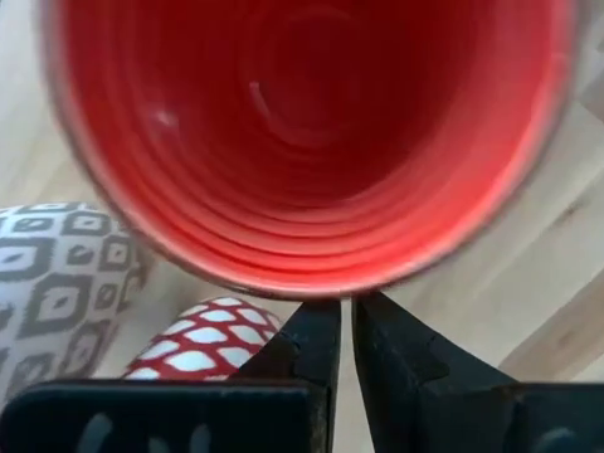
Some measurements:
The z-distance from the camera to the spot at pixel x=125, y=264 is 18 centimeters.
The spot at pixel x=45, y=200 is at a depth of 19 centimeters.
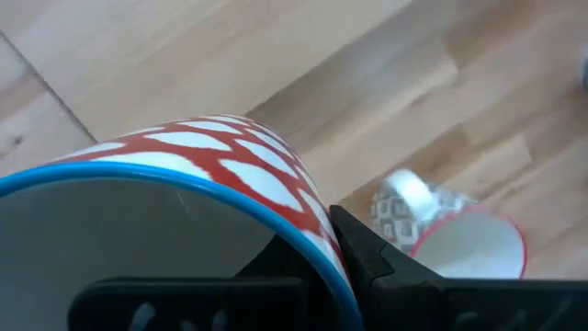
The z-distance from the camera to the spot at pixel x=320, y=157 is 28 centimeters.
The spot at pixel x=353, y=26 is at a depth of 21 centimeters.
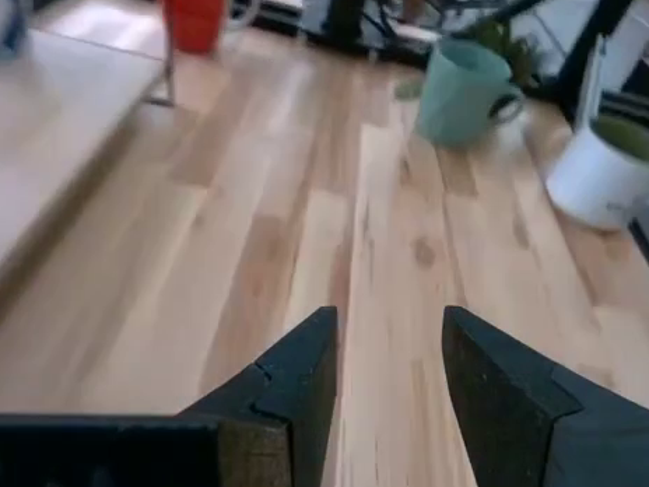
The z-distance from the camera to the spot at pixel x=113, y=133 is 37 centimeters.
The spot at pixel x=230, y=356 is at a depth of 29 centimeters.
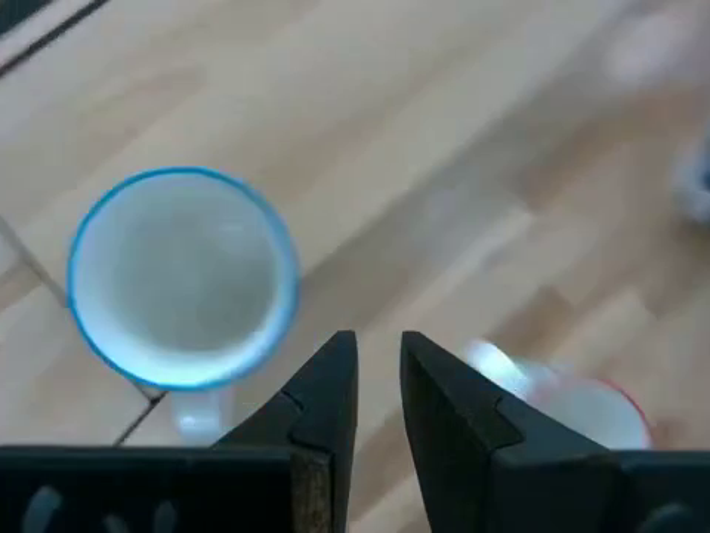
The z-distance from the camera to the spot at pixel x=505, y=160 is 36 centimeters.
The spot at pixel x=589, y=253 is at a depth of 37 centimeters.
